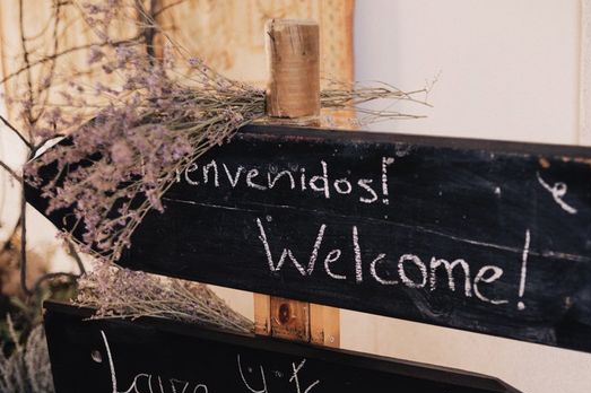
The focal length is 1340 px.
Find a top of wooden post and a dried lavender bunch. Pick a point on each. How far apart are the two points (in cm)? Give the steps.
Top of wooden post: at (293, 68), depth ≈ 141.1 cm
Dried lavender bunch: at (155, 299), depth ≈ 152.4 cm
Offset in the image plane ≈ 29.5 cm
Depth offset = 152.4 - 141.1 = 11.3 cm
Straight-line distance = √(offset in the image plane² + depth offset²) = √(29.5² + 11.3²) = 31.6 cm
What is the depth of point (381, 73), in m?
1.849
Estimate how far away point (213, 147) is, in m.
1.373
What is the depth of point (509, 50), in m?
1.628
